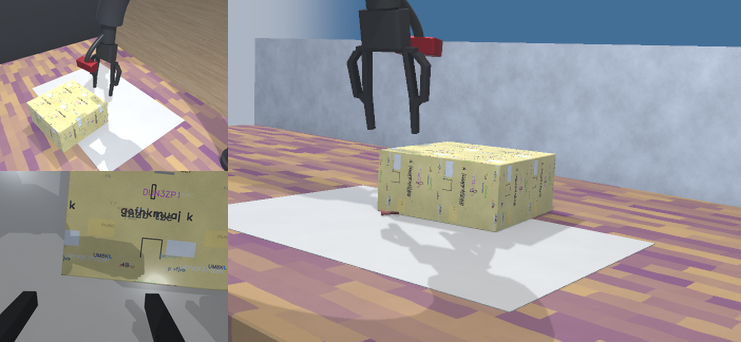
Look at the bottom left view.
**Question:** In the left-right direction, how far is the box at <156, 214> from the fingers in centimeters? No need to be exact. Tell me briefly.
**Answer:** Looks like 4 cm to the right.

